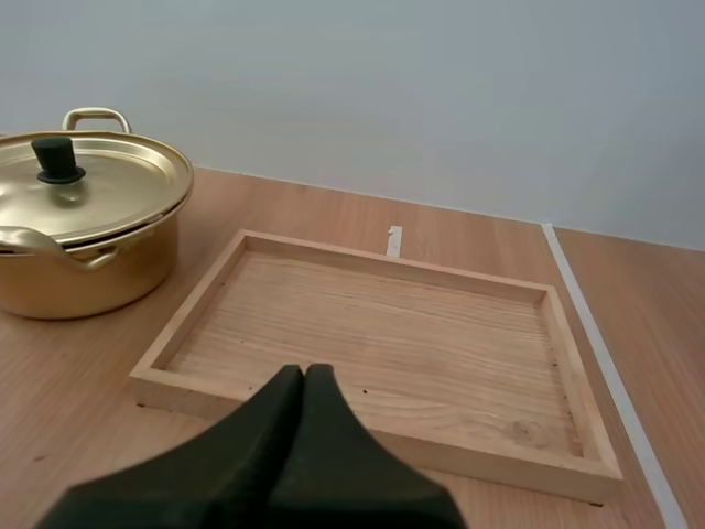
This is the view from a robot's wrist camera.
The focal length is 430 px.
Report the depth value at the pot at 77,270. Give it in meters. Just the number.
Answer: 0.245
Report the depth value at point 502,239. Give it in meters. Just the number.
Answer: 0.436
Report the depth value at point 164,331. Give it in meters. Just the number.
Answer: 0.256
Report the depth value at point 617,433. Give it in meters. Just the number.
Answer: 0.260
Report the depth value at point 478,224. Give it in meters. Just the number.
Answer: 0.457
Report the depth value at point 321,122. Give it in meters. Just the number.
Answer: 0.447
